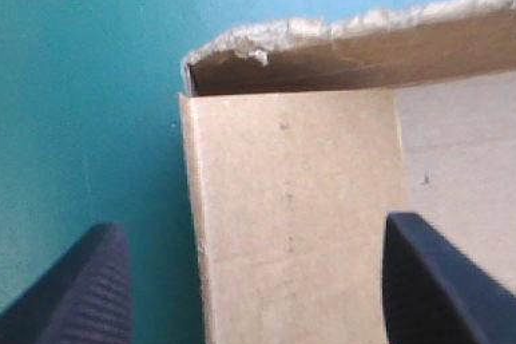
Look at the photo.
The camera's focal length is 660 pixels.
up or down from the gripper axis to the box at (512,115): down
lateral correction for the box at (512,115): 11.7 cm right
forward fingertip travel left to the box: 16.9 cm
